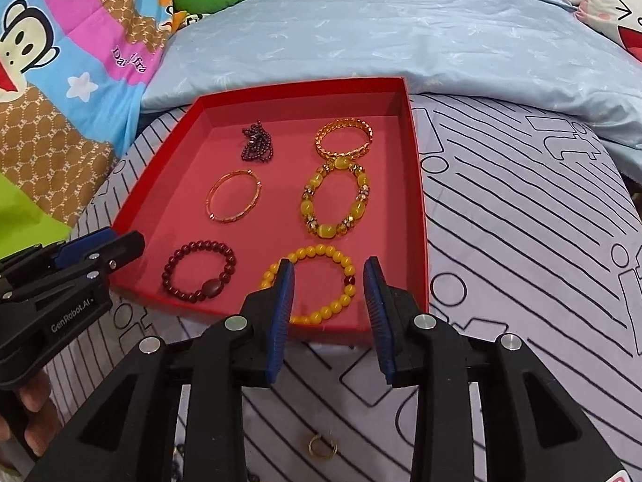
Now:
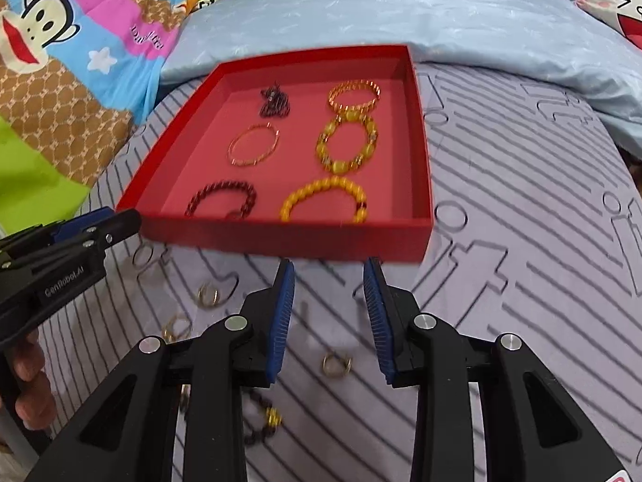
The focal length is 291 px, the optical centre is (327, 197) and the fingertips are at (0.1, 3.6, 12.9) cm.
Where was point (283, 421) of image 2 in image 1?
out of view
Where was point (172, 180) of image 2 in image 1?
[150, 231]
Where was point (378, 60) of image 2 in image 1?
[371, 94]
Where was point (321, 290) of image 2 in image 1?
[307, 375]
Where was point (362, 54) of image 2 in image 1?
[353, 88]
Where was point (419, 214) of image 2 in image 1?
[414, 284]
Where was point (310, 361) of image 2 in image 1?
[295, 443]
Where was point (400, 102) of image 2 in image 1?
[394, 143]
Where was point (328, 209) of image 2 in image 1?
[313, 286]
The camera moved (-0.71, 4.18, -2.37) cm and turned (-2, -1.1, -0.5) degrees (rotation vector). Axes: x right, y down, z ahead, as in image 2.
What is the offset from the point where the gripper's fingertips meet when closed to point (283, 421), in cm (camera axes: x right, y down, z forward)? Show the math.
In image 1: out of view, so can't triangulate
Depth ≈ 13.2 cm
Right of the camera ≈ -2.6 cm
Down from the camera ≈ 13.3 cm
Offset = (right, down, depth) - fingertips = (-2.6, 13.3, 13.2) - (0.1, 3.6, 12.9) = (-2.7, 9.7, 0.3) cm
Between the fingers? no
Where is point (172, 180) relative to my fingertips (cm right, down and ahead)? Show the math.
In image 1: (150, 231)
Lens distortion: too large to triangulate
Depth ≈ 26.3 cm
Right of the camera ≈ -15.7 cm
Down from the camera ≈ -1.6 cm
Offset = (right, down, depth) - fingertips = (-15.7, -1.6, 26.3) - (0.1, 3.6, 12.9) = (-15.8, -5.2, 13.4) cm
Between the fingers? no
